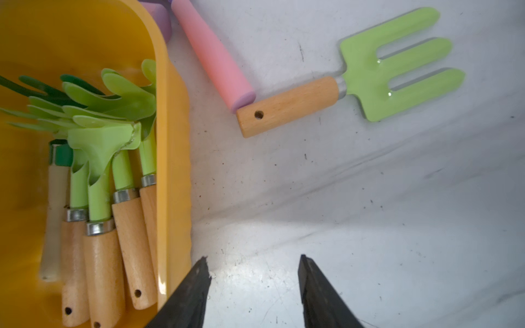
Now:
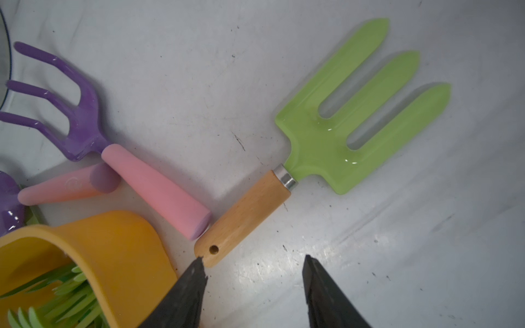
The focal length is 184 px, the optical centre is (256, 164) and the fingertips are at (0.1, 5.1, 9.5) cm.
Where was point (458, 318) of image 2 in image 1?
[422, 255]
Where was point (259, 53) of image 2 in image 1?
out of view
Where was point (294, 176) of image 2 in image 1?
[346, 87]
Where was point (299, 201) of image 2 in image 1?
[333, 120]
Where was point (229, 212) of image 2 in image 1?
[280, 94]
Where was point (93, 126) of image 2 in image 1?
out of view
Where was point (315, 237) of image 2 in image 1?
[335, 156]
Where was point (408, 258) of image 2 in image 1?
[401, 195]
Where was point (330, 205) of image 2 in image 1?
[356, 132]
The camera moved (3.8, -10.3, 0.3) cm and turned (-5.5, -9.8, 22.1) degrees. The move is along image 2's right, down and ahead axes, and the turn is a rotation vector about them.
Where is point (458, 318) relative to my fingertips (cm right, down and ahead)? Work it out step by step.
In image 1: (422, 255)
Lens distortion: small
Without the rotation = (422, 255) rotated by (5.5, 9.8, -22.1) degrees = (508, 164)
Disparity in y = 164 − 318 = -154 px
Pixels from centre = 164 − 164 = 0 px
Depth = (focal length × move down − pixels from centre × move ahead) / disparity = (184 × (-10.3) − 0 × 0.3) / (-154) = (-1895.2 − 0) / (-154) = -1895.2 / (-154) = 12.3 cm
Right of the camera ≈ 13.5 cm
Down from the camera ≈ 9.6 cm
From the fingertips = (right, down, depth) − fingertips = (13.5, 9.6, 12.3) − (0.1, 5.1, 9.5) = (13.4, 4.5, 2.8) cm
Is that point where the fingertips would close? no
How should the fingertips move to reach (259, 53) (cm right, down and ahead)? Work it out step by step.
In image 1: out of view, so can't triangulate
Depth by eye ≈ 13.3 cm
Right of the camera ≈ 0.2 cm
Down from the camera ≈ -7.4 cm
From the fingertips = (right, down, depth) − fingertips = (0.2, -7.4, 13.3) − (0.1, 5.1, 9.5) = (0.1, -12.5, 3.8) cm
Is that point where the fingertips would close? no
